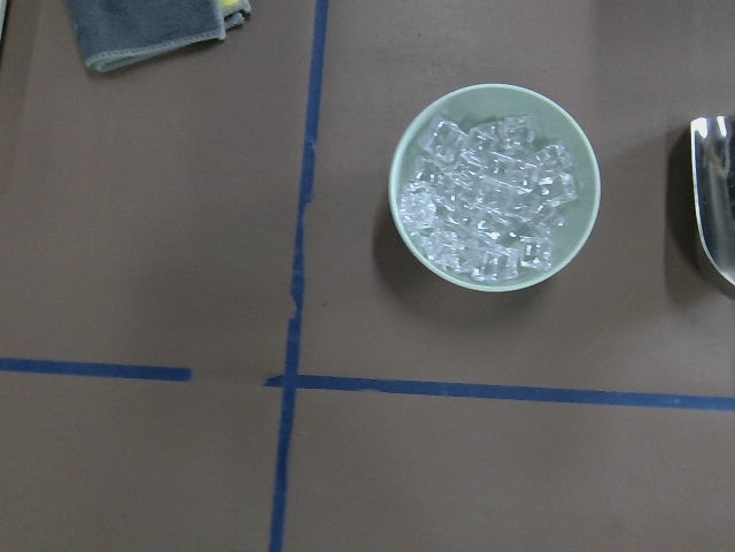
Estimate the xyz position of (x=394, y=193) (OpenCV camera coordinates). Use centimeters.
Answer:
(1.6, -5.2, 34.0)

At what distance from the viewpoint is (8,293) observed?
39.0cm

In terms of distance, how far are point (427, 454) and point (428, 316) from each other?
10.0 centimetres

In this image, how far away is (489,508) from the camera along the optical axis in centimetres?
38.2

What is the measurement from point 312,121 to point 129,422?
259mm

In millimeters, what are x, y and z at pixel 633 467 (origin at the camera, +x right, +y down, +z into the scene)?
(192, 140, 385)

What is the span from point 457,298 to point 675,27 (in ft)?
0.884

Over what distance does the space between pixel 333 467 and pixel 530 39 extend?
352 mm

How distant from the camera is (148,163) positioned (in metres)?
0.398

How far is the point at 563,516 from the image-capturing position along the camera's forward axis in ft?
1.255

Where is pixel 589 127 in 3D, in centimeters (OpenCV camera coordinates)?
(16.7, -11.1, 40.1)

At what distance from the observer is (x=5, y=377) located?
386 mm

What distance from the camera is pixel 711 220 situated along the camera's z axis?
0.369 m

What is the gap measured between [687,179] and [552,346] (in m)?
0.162

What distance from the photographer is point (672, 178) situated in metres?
0.399

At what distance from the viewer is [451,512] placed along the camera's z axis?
382mm

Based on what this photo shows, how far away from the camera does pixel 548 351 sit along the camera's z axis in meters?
0.390

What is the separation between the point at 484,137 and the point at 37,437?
38.3 cm
